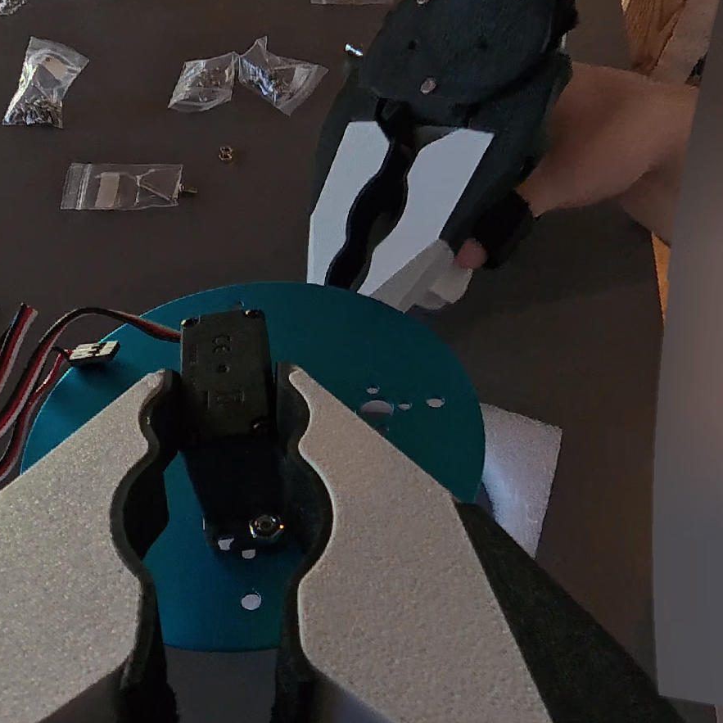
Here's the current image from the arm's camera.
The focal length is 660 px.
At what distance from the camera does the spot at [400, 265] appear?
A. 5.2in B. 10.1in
B
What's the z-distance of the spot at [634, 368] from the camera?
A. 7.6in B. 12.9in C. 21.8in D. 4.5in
B
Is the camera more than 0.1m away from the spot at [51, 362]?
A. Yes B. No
A
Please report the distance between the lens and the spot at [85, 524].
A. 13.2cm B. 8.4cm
B
